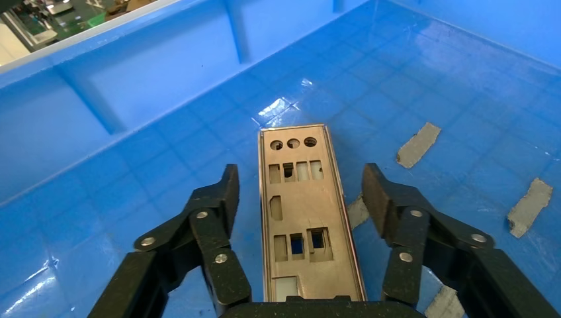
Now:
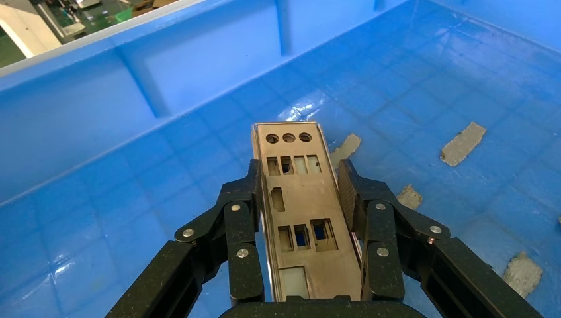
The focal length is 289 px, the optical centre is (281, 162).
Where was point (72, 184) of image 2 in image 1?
[21, 209]
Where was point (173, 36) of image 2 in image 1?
[118, 51]
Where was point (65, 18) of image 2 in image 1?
[35, 26]
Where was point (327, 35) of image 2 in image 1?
[286, 40]
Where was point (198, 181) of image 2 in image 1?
[154, 198]
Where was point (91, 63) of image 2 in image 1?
[28, 84]
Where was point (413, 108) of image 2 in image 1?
[370, 111]
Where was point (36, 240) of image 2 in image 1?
out of view
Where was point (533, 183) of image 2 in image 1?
[484, 181]
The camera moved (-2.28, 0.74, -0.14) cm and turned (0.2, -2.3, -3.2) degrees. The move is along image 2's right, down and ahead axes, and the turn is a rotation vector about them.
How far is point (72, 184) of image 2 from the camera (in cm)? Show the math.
In image 1: (21, 209)
Lens distortion: small
Without the rotation = (21, 209) rotated by (-0.2, 2.3, 3.2) degrees = (39, 195)
Disparity in x = 39 − 72 = -33 px
Pixels from centre = 39 − 281 = -242 px
Depth = (focal length × move right − pixels from centre × move ahead) / disparity = (289 × (-2.28) − (-242) × (-0.14)) / (-33) = (-658.92 − 33.88) / (-33) = -692.8 / (-33) = 21.0 cm
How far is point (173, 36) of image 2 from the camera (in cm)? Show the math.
In image 1: (118, 51)
Lens distortion: small
Without the rotation = (118, 51) rotated by (-0.2, 2.3, 3.2) degrees = (139, 46)
Disparity in x = 139 − 173 = -34 px
Pixels from centre = 139 − 281 = -142 px
Depth = (focal length × move right − pixels from centre × move ahead) / disparity = (289 × (-2.28) − (-142) × (-0.14)) / (-34) = (-658.92 − 19.88) / (-34) = -678.8 / (-34) = 20.0 cm
